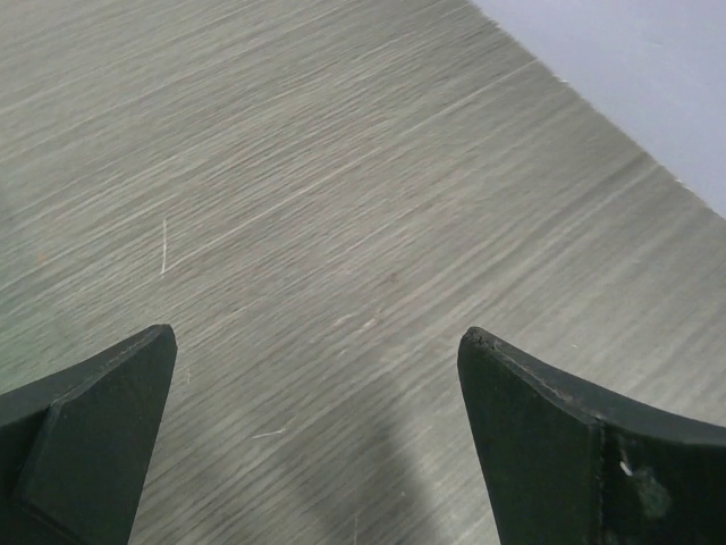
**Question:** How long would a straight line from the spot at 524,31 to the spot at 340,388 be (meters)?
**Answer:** 0.252 m

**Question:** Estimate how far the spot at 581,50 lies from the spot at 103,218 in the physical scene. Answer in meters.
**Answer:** 0.275 m

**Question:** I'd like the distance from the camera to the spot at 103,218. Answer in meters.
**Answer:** 0.217 m

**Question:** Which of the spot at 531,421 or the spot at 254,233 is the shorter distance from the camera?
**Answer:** The spot at 531,421

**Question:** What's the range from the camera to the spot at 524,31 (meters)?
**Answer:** 0.313 m

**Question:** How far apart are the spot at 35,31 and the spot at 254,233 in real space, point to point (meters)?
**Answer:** 0.188 m

